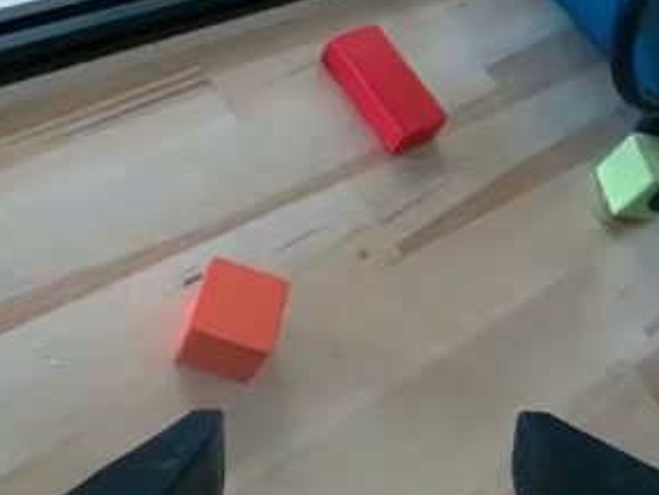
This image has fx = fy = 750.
Before I pick it up, is the orange-red cube wider than 60 millimeters? Write 1 for yes and 0 for no.
0
